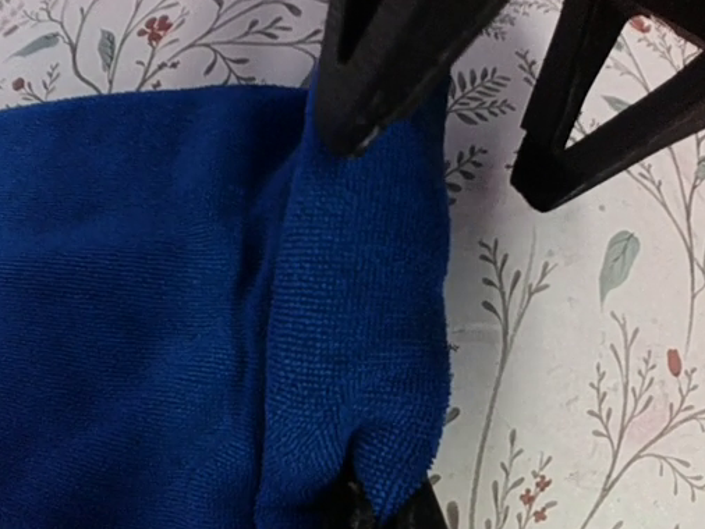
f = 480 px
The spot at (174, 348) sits 11.1 centimetres from the camera.
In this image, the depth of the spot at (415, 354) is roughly 8.8 centimetres.
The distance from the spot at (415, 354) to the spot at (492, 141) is 8.4 centimetres.
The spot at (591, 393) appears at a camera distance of 11.4 centimetres.
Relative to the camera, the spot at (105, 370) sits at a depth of 11.0 centimetres.
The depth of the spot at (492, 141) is 14.2 centimetres.
